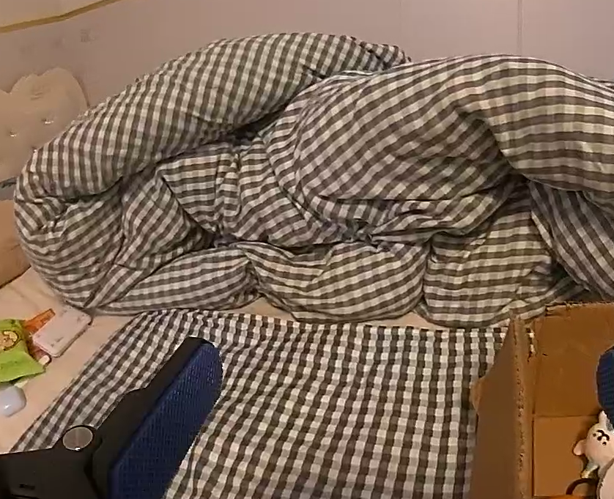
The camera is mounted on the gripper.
Question: How far from the camera would you say point column 555, row 264 is? Roughly is fine.
Answer: Around 48 cm.

Question: What's the range from the camera to point column 470, row 42? Roughly is fine.
Answer: Around 117 cm.

Question: How far does point column 546, row 63 lie from the point of view of this shot? Roughly is fine.
Answer: Around 39 cm.

Question: Estimate the camera's range to point column 315, row 308. Roughly is fine.
Answer: Around 62 cm.

Question: Report the depth value at point column 364, row 122. Roughly is fine.
Answer: Around 51 cm.

Question: Tell me if point column 229, row 461 is farther away than point column 552, row 136. Reply YES or NO.
Answer: YES.

